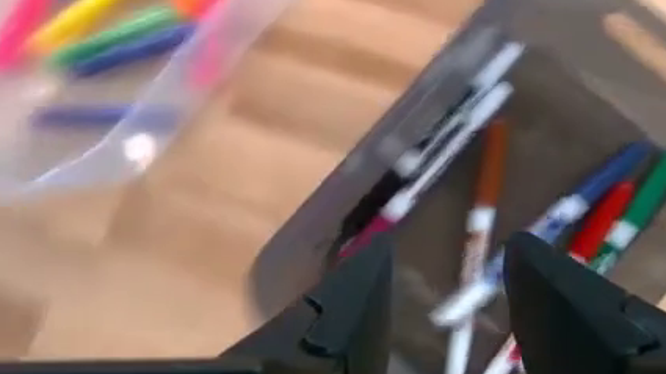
Q1. Moving your eyes upward from the bottom of the picture, which do you hit first: the red marker @ 589,238 or the pink marker @ 32,7?
[A] the red marker
[B] the pink marker
A1. A

Q2. In the picture, if the red marker @ 589,238 slid a little to the left, would the sideways gap between the red marker @ 589,238 and the pink marker @ 32,7 widen?
[A] no
[B] yes
A2. A

Q3. From which side of the photo should a sideways-moving cover start so that the blue marker @ 569,208 stays visible longer than the pink marker @ 32,7, left or right?
[A] right
[B] left
A3. B

Q4. If a right-to-left scan line sweeps across the photo, does it pass the gripper before or after the red marker @ 589,238?
[A] before
[B] after
A4. B

Q5. When a scanner sweeps this picture from top to bottom, does it reach the pink marker @ 32,7 later than the red marker @ 589,238?
[A] no
[B] yes
A5. A

Q6. Would nudging the blue marker @ 569,208 a little to the right in the camera's view make the gap between the blue marker @ 569,208 and the gripper larger or smaller?
[A] smaller
[B] larger
A6. B

